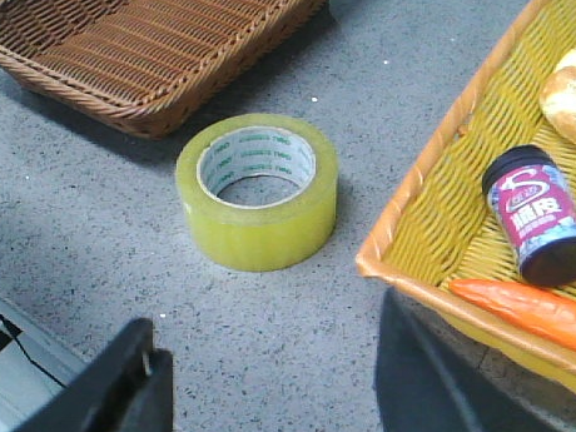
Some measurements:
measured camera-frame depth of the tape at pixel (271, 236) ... 0.389 m
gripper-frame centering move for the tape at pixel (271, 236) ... Right 0.003 m, down 0.093 m
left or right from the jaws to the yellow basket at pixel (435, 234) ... Right
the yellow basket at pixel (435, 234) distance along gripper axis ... 0.247 m
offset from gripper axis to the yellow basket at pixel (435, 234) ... Right 0.104 m, down 0.088 m
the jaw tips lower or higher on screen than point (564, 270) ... Lower
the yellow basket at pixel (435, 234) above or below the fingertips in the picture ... Above
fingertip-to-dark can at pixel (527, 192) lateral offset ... Right 0.158 m
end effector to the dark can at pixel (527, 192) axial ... 0.254 m
